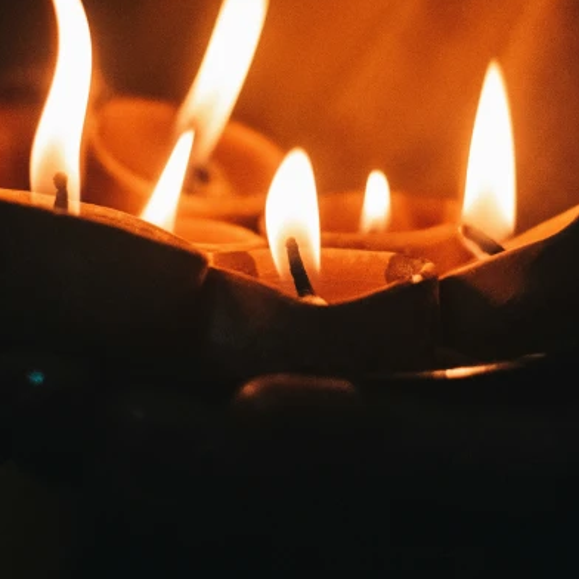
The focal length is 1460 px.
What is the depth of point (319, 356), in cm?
27.4
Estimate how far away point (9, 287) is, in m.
0.27
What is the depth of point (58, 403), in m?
0.27
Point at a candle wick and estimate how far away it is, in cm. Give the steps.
Location: (299, 269)
Opposite edges: (287, 238), (307, 296)
Apparent size = √((307 − 287)² + (296 − 238)²) = 61 px
Actual size ≈ 1.2 cm
Depth = focal length × actual size ÷ apparent size = 1460 × 1.2 ÷ 61 = 28.7 cm
